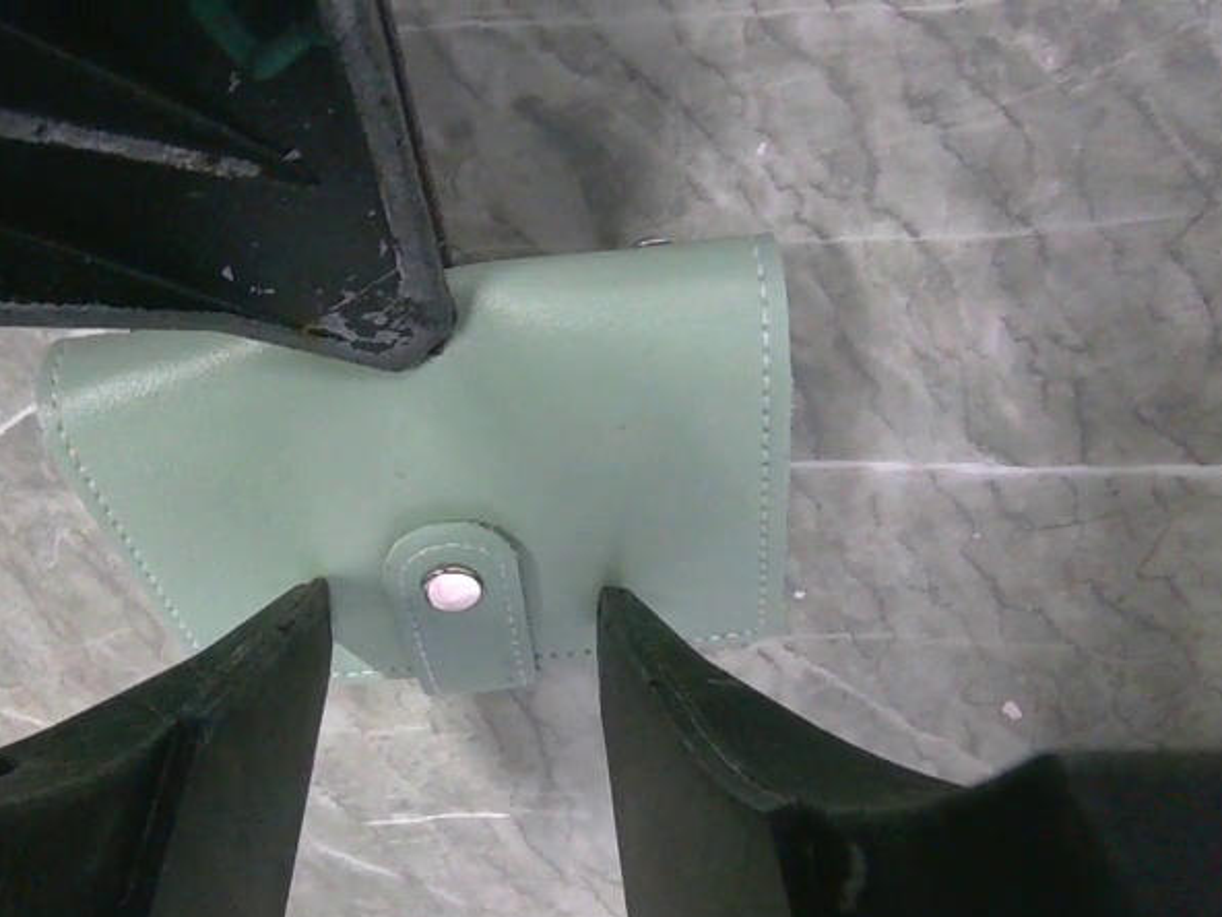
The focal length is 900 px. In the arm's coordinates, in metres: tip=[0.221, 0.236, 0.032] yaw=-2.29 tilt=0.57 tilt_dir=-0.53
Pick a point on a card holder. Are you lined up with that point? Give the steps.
Card holder: pixel (595, 434)
Where the gripper would land: (458, 604)
Offset right in the image ≈ 0.022 m
Offset up in the image ≈ 0.031 m
Image right, in the arm's axes = (cos(yaw), sin(yaw)) = (cos(-2.29), sin(-2.29)) = (-0.659, -0.752)
Image up, in the arm's axes = (-sin(yaw), cos(yaw)) = (0.752, -0.659)
Move = offset right × image right + offset up × image up = 0.022 × (-0.659, -0.752) + 0.031 × (0.752, -0.659) = (0.009, -0.037) m
Target = tip + move = (0.221, 0.236) + (0.009, -0.037) = (0.230, 0.199) m
Distance to move = √(0.009² + (-0.037)²) = 0.038 m
Lined up (within 0.02 m)? 0.038 ≥ 0.02, so no
